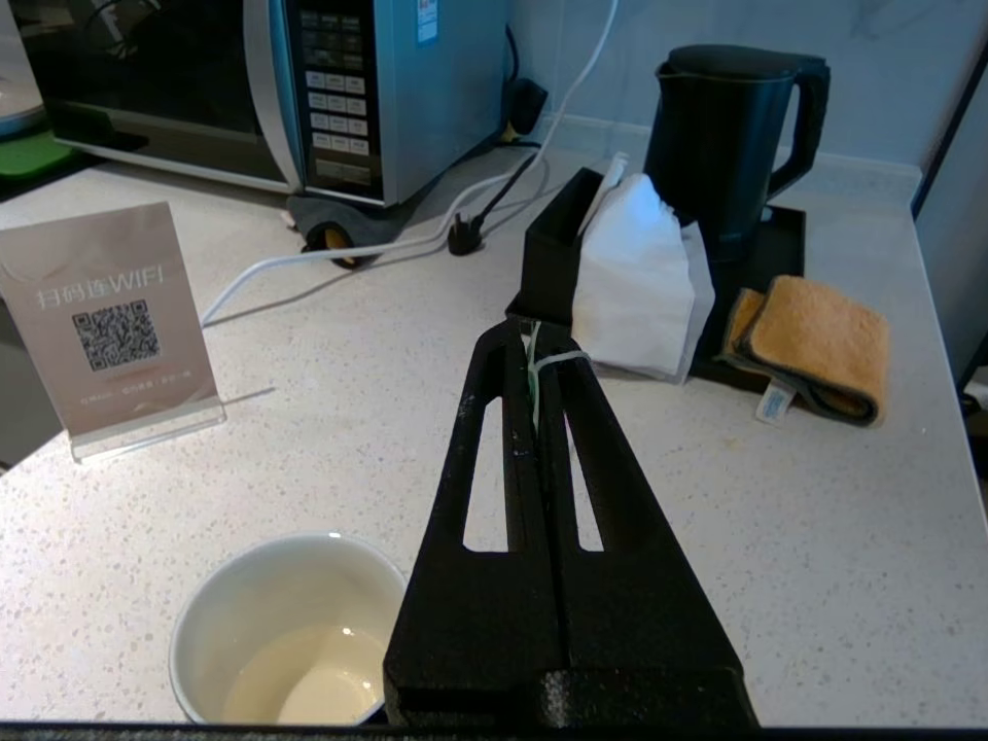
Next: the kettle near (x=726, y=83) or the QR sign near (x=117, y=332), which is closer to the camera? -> The QR sign
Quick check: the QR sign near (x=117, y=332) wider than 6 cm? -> Nope
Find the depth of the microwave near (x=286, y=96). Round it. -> About 0.64 m
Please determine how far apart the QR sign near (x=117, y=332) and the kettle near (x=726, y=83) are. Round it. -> About 0.52 m
